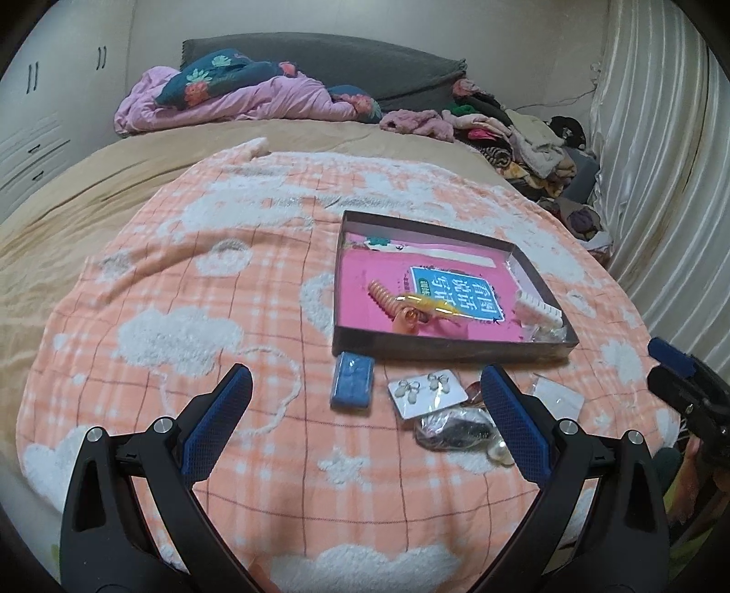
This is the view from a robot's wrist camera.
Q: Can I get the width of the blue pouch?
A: about 3.2 centimetres
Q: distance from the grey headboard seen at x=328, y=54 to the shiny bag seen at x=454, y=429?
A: about 220.2 centimetres
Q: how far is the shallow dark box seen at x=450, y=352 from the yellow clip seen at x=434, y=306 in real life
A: about 5.4 centimetres
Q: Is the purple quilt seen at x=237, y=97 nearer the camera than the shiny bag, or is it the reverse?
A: the shiny bag
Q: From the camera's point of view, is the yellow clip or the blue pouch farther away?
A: the yellow clip
